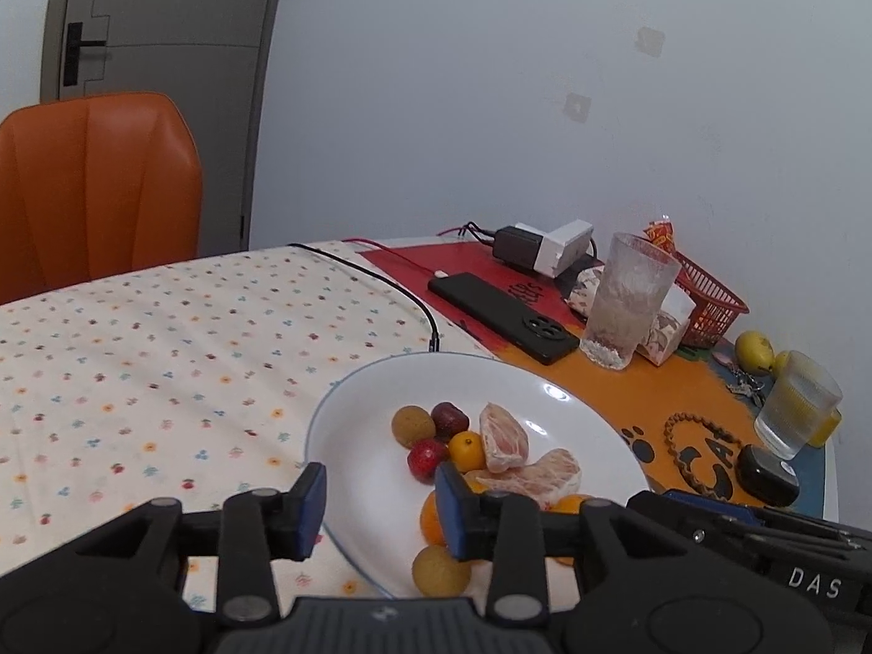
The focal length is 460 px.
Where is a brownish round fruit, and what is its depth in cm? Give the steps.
Pixel: (411, 424)
Opposite edges: (392, 434), (430, 416)
Apparent size = sqrt((430 - 392)**2 + (434 - 416)**2) = 42 px
True size ~ 2.5 cm
Distance from the camera = focal length * true size / apparent size = 460 * 2.5 / 42 = 27.4 cm
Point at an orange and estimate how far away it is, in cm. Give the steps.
Pixel: (466, 448)
Opposite edges: (462, 433), (471, 470)
Apparent size = sqrt((471 - 462)**2 + (470 - 433)**2) = 38 px
True size ~ 2.3 cm
Distance from the camera = focal length * true size / apparent size = 460 * 2.3 / 38 = 27.8 cm
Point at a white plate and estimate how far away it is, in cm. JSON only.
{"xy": [373, 493], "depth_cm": 25.3}
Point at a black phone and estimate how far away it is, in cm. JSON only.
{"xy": [542, 337], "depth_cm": 44.5}
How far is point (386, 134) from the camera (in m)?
1.146
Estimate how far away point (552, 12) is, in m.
0.677
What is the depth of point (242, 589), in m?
0.064
